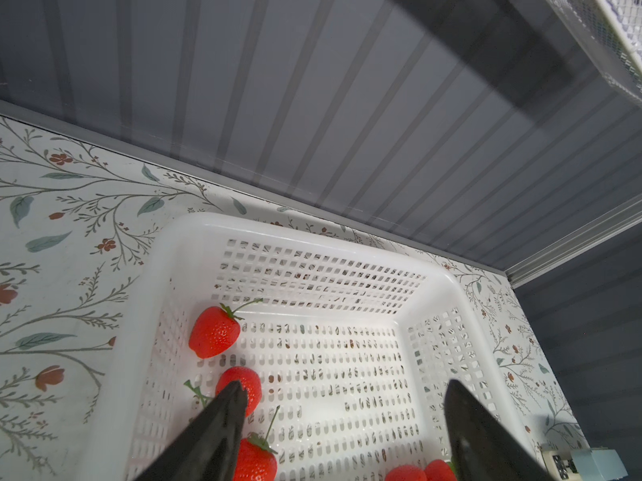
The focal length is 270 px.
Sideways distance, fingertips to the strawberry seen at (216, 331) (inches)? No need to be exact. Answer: For the strawberry seen at (216, 331): 5 in left.
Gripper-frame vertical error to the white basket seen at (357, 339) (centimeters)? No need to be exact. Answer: Move 18 cm down.
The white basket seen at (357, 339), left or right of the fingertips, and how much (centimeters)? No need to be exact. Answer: Close to 2 cm right.
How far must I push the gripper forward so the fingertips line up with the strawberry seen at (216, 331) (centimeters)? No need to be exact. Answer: The strawberry seen at (216, 331) is 12 cm ahead.
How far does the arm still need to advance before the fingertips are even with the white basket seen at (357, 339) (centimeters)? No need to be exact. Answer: Close to 20 cm.
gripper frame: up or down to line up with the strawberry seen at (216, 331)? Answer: The gripper should go down.
